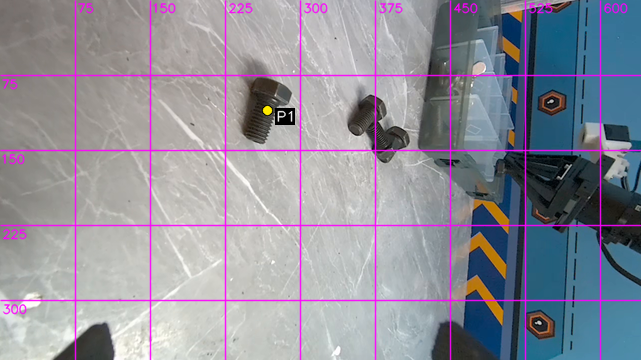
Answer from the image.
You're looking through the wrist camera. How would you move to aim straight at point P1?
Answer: left 2 millimetres / up 19 millimetres
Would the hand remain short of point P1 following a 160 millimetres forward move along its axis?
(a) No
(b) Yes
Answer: (a) No
